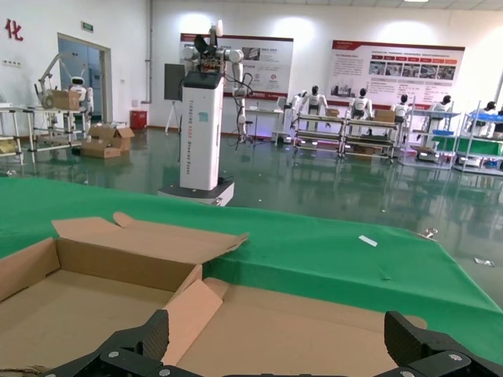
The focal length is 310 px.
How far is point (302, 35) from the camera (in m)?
6.168
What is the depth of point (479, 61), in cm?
577.1
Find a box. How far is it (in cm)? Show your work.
Position in the image: (381, 115)
Edges: (374, 114), (395, 117)
Apparent span = √((395 − 374)² + (117 − 114)²) = 21 px
Actual span ≈ 38.2 cm
Depth = focal length × actual span ÷ apparent span = 310 × 38.2 ÷ 21 = 563.9 cm
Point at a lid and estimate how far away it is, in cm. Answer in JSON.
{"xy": [178, 243], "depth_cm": 56.8}
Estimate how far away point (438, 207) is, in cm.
359.0
